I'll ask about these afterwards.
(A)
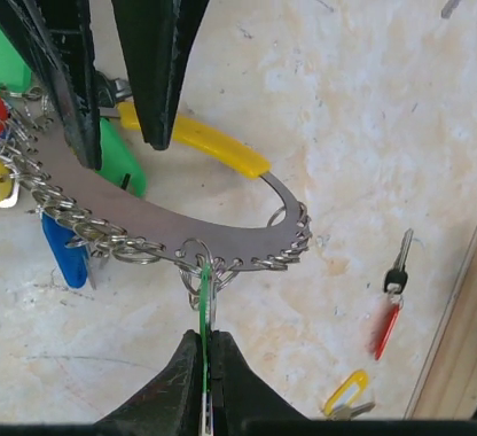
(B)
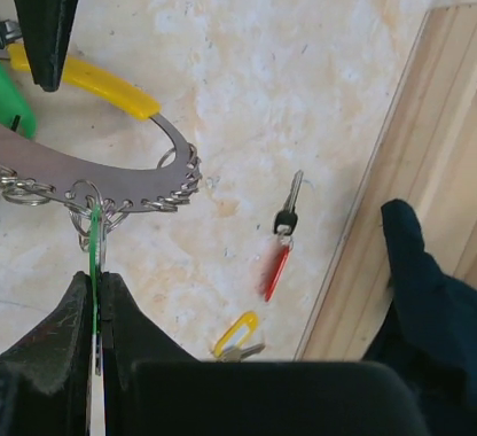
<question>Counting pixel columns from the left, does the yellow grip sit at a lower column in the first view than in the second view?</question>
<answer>no</answer>
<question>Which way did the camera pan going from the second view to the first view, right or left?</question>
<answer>left</answer>
